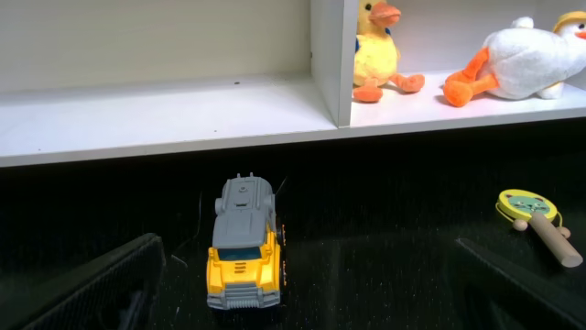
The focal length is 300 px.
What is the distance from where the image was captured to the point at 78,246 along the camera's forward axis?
0.304 m

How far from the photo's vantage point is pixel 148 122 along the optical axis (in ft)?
1.088

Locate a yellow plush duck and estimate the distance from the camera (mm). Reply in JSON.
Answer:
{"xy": [377, 53], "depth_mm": 354}

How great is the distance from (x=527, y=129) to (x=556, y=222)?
0.225 metres

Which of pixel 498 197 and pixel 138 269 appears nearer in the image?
pixel 138 269

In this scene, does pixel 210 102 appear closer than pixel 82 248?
No

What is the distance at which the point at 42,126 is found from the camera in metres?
0.337

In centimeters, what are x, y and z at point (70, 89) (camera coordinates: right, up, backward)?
(-32.0, 11.3, -43.6)

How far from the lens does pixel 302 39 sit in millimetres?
433

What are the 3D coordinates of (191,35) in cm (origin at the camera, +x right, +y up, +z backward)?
(-13.4, 18.4, -41.7)

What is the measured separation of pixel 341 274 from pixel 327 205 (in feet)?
0.300

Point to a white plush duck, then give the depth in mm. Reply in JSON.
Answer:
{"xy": [513, 60], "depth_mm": 311}

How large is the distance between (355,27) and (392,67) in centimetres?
13.5

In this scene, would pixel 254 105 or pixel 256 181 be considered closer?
pixel 256 181

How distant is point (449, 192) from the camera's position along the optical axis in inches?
13.63

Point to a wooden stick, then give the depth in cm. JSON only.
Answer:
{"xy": [535, 221], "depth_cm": 28.5}

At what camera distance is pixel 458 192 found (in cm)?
34.5

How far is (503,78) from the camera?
322 millimetres

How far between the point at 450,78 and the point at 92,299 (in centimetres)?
39.1

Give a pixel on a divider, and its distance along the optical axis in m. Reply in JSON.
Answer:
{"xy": [331, 63], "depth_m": 0.298}

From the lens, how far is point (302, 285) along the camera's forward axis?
255 millimetres
